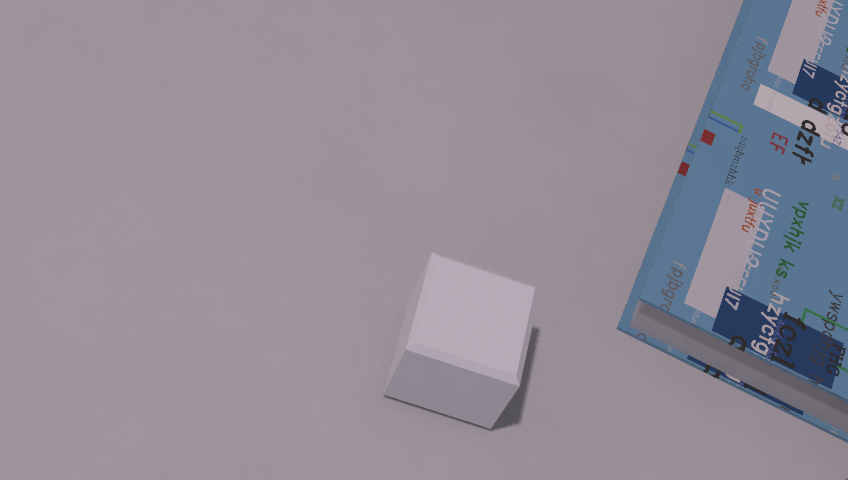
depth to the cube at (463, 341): 27 cm.
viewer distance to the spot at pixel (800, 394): 30 cm.
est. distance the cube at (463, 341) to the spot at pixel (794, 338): 7 cm.
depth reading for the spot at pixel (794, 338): 30 cm.
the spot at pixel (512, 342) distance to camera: 27 cm.
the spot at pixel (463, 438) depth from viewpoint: 28 cm.
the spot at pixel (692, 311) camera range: 29 cm.
